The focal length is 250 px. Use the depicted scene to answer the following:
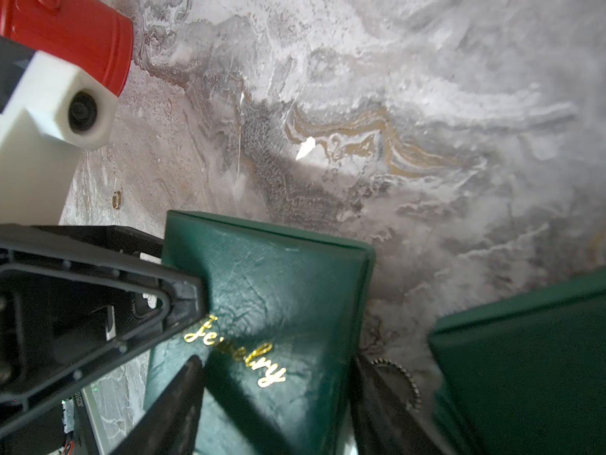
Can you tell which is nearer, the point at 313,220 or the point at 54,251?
the point at 54,251

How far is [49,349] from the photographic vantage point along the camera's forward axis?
0.084 meters

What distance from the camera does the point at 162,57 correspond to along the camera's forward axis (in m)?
0.220

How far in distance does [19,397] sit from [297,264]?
96 millimetres

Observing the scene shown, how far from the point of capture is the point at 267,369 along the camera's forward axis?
0.088m

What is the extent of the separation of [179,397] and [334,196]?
90 millimetres

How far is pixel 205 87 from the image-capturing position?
0.586ft

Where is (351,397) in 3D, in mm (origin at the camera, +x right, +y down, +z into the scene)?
(17, 57, 95)

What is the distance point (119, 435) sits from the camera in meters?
0.242

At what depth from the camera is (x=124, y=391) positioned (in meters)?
0.238

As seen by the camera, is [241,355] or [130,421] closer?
[241,355]

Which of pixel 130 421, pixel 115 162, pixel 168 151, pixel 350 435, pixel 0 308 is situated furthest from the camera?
pixel 115 162

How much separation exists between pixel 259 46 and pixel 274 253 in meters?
0.126

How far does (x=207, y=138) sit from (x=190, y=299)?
0.398 ft

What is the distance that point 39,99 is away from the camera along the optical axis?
0.097 meters

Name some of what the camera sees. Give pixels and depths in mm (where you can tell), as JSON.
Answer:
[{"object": "white scrap", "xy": [305, 150], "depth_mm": 128}, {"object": "beaded ring", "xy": [402, 376]}]

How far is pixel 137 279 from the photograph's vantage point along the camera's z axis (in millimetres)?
90

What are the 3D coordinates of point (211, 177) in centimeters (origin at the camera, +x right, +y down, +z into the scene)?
(-6.4, -3.2, 17.1)
